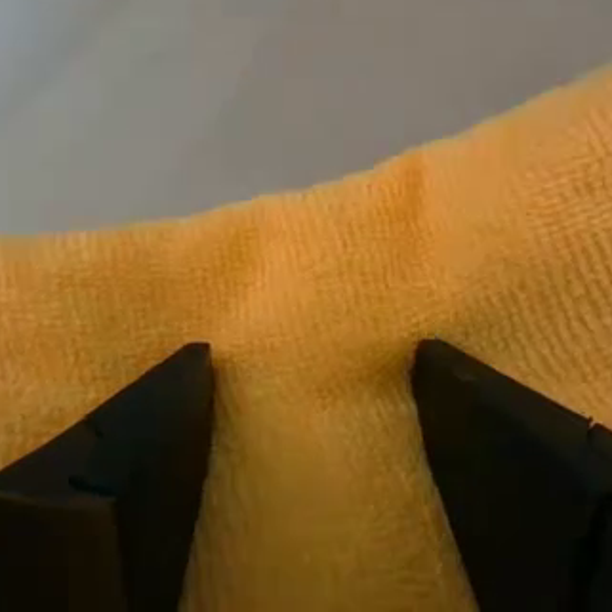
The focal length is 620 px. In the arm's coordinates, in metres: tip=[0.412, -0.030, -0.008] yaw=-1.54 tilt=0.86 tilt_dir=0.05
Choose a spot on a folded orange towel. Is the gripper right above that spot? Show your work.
Folded orange towel: pixel (407, 325)
Spot straight below the gripper: (314, 382)
Gap right in the picture ≈ 0.016 m
Gap up in the picture ≈ 0.007 m
Picture right, in the arm's axes = (cos(yaw), sin(yaw)) = (cos(-1.54), sin(-1.54)) = (0.031, -1.000)
Picture up, in the arm's axes = (-sin(yaw), cos(yaw)) = (1.000, 0.031)
Move = gap right × picture right + gap up × picture up = 0.016 × (0.031, -1.000) + 0.007 × (1.000, 0.031) = (0.007, -0.016) m
Goal = tip + move = (0.412, -0.030) + (0.007, -0.016) = (0.419, -0.046) m
Distance to move = √(0.007² + (-0.016)²) = 0.017 m
Lined up (within 0.02 m)? 0.017 < 0.02, so yes
